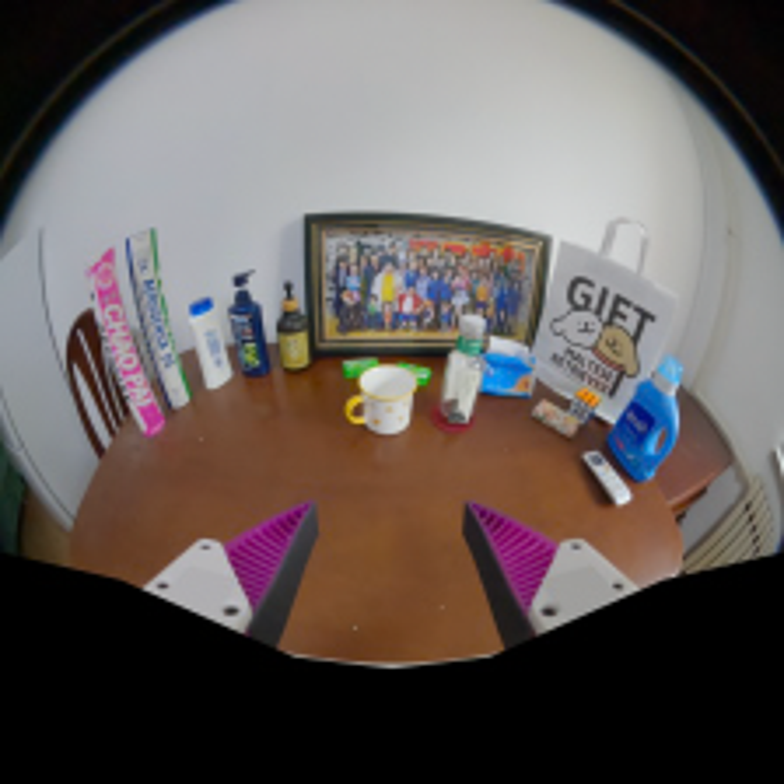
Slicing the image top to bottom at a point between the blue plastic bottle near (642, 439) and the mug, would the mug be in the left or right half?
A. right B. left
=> B.
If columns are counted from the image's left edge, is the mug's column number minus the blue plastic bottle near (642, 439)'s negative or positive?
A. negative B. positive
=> A.
